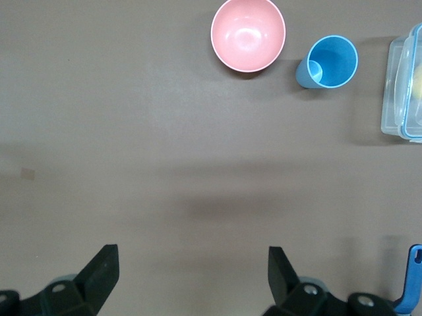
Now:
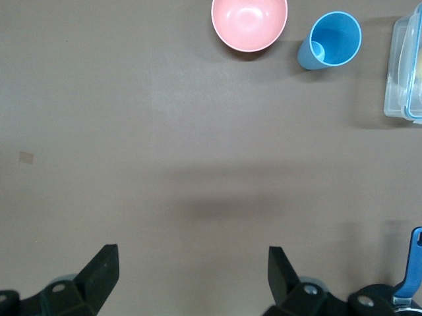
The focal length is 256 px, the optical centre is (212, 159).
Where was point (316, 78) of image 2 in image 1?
[314, 96]
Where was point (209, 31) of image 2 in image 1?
[208, 51]
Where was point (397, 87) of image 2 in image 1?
[393, 106]
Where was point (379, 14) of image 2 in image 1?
[375, 34]
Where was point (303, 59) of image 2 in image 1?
[301, 78]
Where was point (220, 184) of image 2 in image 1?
[220, 200]
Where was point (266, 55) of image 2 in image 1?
[265, 74]
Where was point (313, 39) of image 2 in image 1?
[311, 59]
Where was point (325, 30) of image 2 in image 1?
[323, 52]
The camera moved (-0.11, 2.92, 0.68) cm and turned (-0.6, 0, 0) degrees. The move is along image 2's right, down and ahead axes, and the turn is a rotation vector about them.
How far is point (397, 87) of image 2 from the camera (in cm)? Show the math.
In image 1: (393, 106)
Lens distortion: small
Corrected for the turn = (393, 106) rotated by (0.6, 0, 0) degrees = (393, 103)
Parallax in y = 103 − 87 = 16 px
Pixels from centre = 103 − 159 = -56 px
Depth = (focal length × move down − pixels from centre × move ahead) ÷ parallax = (256 × 2.92 − (-56) × 0.68) ÷ 16 = (747.52 − (-38.08)) ÷ 16 = 785.6 ÷ 16 = 49.1 cm
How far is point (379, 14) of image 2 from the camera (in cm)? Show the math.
In image 1: (375, 34)
Lens distortion: small
Corrected for the turn = (375, 34) rotated by (0.6, 0, 0) degrees = (376, 31)
Parallax in y = 31 − 14 = 17 px
Pixels from centre = 31 − 159 = -128 px
Depth = (focal length × move down − pixels from centre × move ahead) ÷ parallax = (256 × 2.92 − (-128) × 0.68) ÷ 17 = (747.52 − (-87.04)) ÷ 17 = 834.56 ÷ 17 = 49.1 cm
